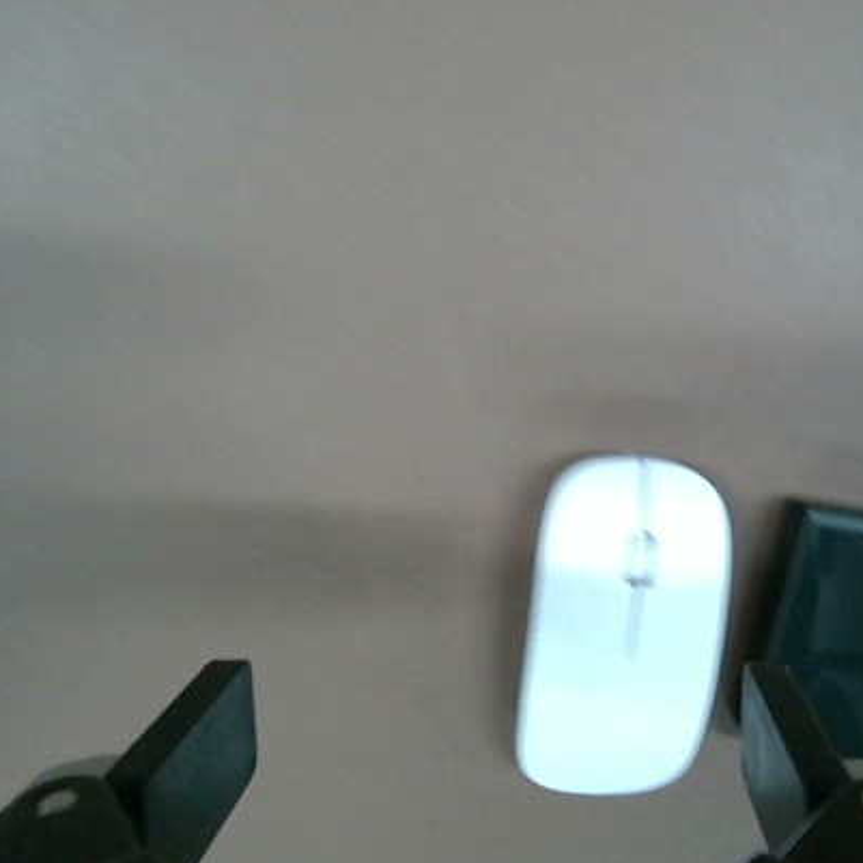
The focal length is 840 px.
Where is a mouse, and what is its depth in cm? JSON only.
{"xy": [633, 552], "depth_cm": 23.4}
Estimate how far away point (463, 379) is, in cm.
24.5
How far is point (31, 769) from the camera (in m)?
0.249
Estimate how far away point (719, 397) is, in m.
0.256
